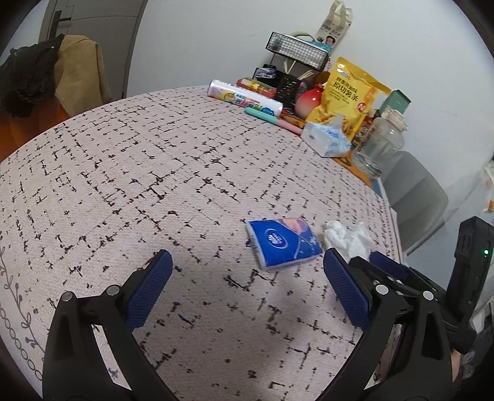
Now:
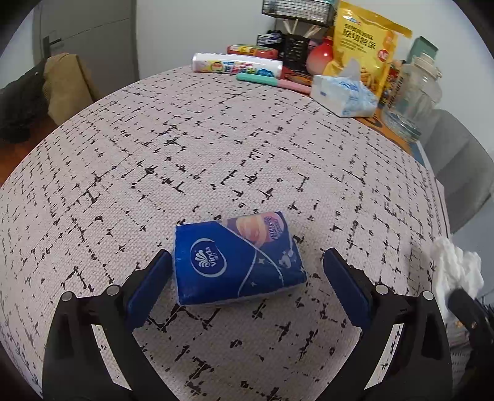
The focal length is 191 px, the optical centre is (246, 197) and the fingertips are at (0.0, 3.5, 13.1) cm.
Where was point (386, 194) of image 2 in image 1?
[353, 215]
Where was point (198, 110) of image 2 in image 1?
[227, 137]
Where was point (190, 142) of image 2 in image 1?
[230, 164]
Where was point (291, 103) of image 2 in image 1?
[288, 142]
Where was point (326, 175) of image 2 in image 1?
[317, 199]
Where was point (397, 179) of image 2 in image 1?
[360, 205]
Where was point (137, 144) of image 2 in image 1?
[187, 157]
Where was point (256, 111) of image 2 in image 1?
[267, 146]
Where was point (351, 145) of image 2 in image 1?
[330, 180]
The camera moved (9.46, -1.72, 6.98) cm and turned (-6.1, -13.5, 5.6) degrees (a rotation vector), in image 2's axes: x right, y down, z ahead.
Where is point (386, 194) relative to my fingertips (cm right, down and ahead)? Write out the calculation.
Match in image 1: (353, 215)
Lens distortion: too large to triangulate
Depth ~ 18.3 cm
Right of the camera ~ 16.8 cm
Down from the camera ~ -0.3 cm
From the fingertips = (right, down, depth) - fingertips = (16.8, -0.3, 18.3) - (0.0, 3.5, 13.1) = (16.8, -3.8, 5.2) cm
Between the fingers? no
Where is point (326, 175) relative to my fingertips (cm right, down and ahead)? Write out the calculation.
Match in image 1: (317, 199)
Lens distortion: small
With the camera's turn undone = (317, 199) rotated by (6.1, 13.5, -5.6) degrees = (374, 167)
Shift in x = 374 - 326 = 48 px
Pixels from centre = 374 - 246 = 128 px
Depth = (focal length * move right - pixels from centre * move ahead) / shift = (191 * 9.46 - 128 * 6.98) / 48 = (1806.86 - 893.44) / 48 = 913.42 / 48 = 19.0 cm
Right of the camera ~ 8.6 cm
Down from the camera ~ -2.4 cm
From the fingertips = (right, down, depth) - fingertips = (8.6, -2.4, 19.0) - (0.0, 3.5, 13.1) = (8.6, -5.9, 5.9) cm
Between the fingers? no
